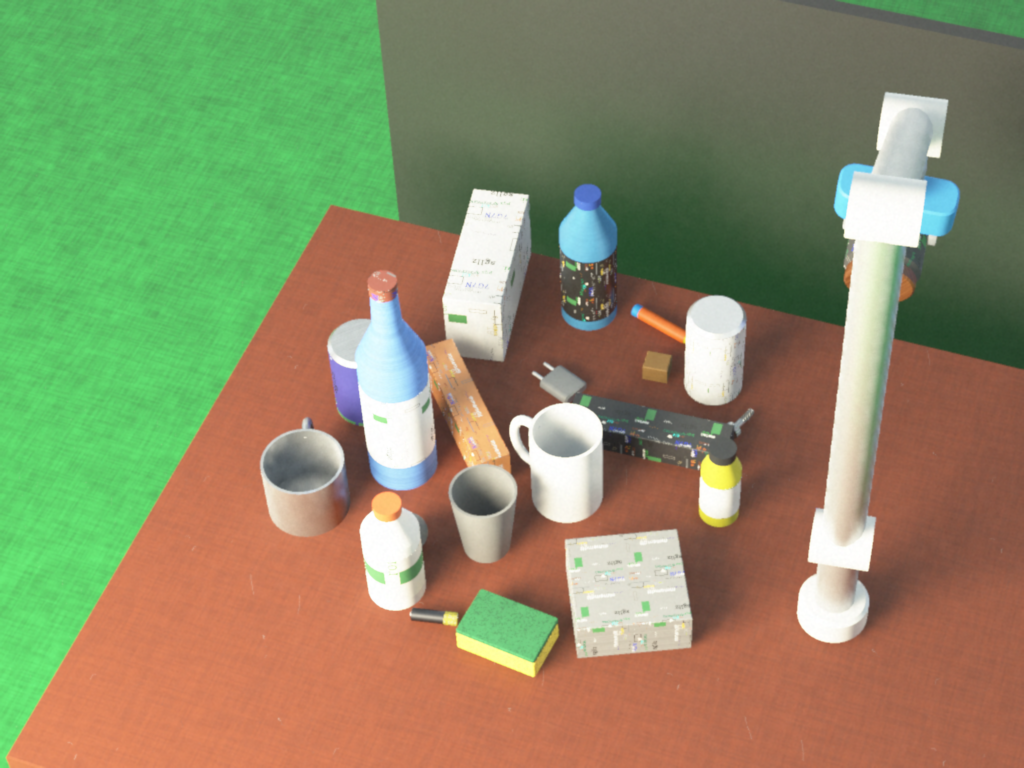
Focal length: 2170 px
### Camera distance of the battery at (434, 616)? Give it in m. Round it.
2.3m

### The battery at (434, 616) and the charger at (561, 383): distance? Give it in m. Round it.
0.3m

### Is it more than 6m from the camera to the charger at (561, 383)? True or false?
false

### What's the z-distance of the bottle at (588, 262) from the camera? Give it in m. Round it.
2.5m

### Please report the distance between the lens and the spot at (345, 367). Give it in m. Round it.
2.4m

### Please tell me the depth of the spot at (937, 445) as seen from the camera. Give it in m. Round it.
2.4m

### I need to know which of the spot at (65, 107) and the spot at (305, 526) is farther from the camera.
the spot at (65, 107)

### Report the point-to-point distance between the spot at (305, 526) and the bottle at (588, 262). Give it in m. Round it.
0.4m

